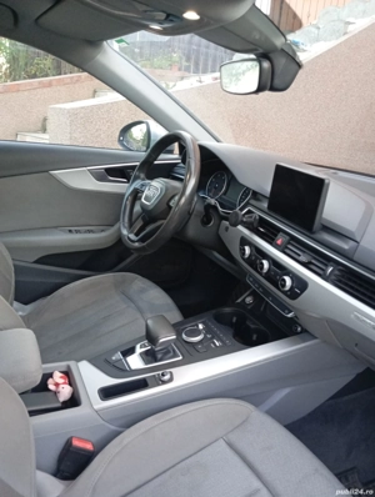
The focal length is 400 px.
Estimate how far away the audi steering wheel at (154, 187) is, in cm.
116.5
